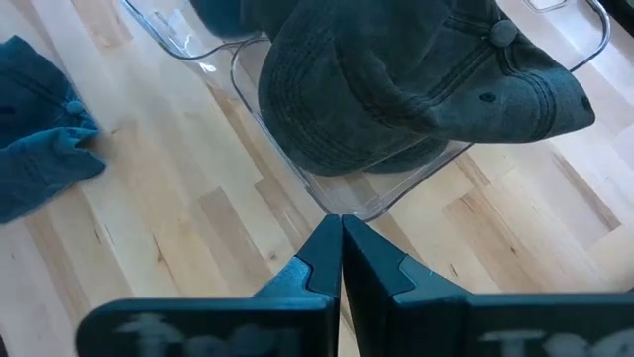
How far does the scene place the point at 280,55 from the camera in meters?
0.232

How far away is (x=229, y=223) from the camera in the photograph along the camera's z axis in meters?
0.337

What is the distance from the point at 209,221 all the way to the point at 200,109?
0.126 meters

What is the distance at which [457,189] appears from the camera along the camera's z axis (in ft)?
1.064

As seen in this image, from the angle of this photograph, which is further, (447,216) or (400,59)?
(447,216)

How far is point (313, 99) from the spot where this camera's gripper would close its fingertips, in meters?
0.143

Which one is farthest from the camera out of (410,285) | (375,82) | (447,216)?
(447,216)

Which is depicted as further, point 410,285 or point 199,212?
point 199,212

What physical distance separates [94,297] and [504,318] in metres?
0.407

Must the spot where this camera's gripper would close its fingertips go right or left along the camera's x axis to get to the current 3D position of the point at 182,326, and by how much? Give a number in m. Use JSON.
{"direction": "left", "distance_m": 0.025}

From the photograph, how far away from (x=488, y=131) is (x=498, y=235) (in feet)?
0.517

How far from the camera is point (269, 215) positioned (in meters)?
0.335

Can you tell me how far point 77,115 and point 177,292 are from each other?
0.743ft

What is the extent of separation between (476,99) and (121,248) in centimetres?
36.1

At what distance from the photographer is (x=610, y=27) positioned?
33.9cm

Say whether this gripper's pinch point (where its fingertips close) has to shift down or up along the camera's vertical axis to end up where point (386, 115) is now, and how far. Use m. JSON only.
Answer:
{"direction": "up", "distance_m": 0.060}

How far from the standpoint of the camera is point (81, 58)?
15.26 inches

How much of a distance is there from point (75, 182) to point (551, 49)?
0.541 m

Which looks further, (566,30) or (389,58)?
(566,30)

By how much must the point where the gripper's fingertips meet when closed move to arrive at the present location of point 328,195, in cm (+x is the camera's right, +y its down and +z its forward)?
(0.2, -0.1, 22.4)

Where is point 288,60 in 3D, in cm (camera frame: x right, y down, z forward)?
(-2.0, -8.4, 22.9)

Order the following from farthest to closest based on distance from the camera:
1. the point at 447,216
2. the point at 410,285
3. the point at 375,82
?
1. the point at 447,216
2. the point at 375,82
3. the point at 410,285

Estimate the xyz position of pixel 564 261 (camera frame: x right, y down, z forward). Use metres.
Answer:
(0.237, 0.079, 0.305)

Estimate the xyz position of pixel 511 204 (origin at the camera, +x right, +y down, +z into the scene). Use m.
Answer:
(0.194, 0.026, 0.318)

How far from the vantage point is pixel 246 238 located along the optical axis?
33.3 cm

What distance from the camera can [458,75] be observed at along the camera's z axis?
231mm

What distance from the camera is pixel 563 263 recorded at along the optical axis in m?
0.305
